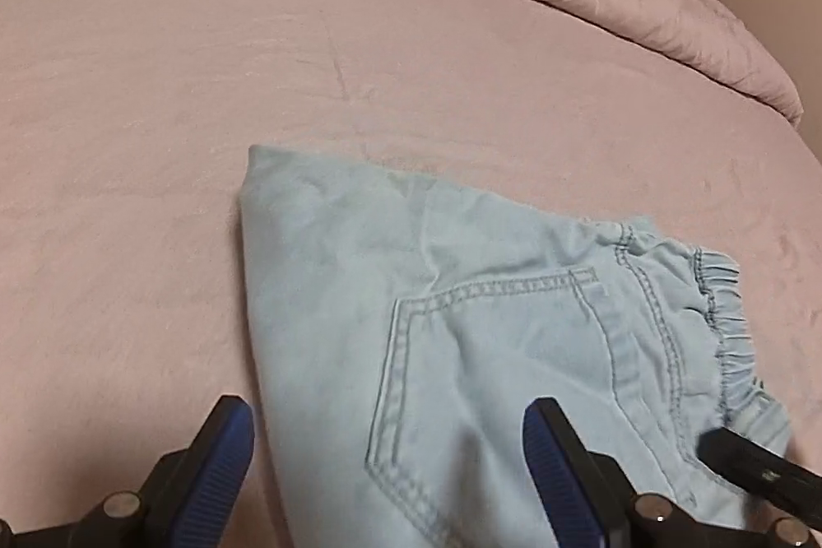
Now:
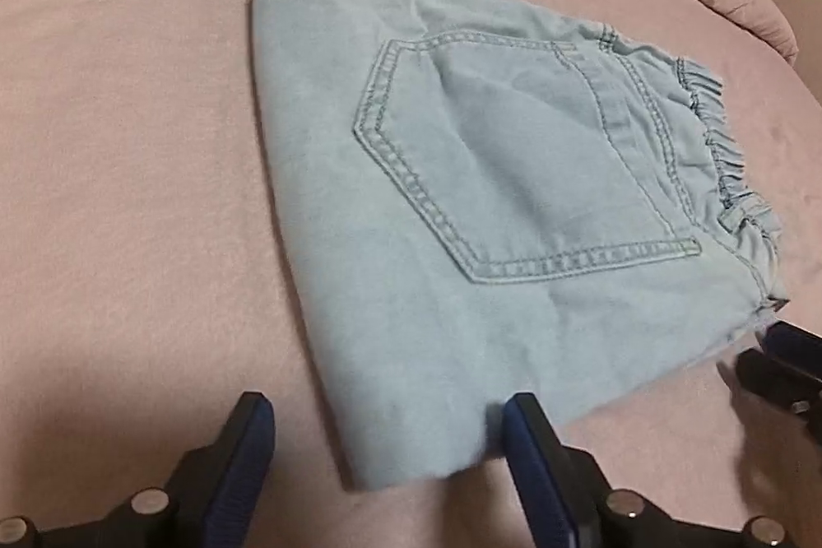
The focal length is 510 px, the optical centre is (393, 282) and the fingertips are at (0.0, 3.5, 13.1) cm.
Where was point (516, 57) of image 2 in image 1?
[533, 307]
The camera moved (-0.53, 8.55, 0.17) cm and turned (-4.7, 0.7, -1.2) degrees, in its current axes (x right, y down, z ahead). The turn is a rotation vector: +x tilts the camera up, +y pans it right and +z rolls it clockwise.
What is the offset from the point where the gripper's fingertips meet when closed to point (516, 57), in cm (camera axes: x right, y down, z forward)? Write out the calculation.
Same point in image 1: (533, 307)
Lens distortion: too large to triangulate
Depth ≈ 18.2 cm
Right of the camera ≈ 4.8 cm
Down from the camera ≈ -8.8 cm
Offset = (right, down, depth) − fingertips = (4.8, -8.8, 18.2) − (0.0, 3.5, 13.1) = (4.8, -12.3, 5.1) cm
Between the fingers? no
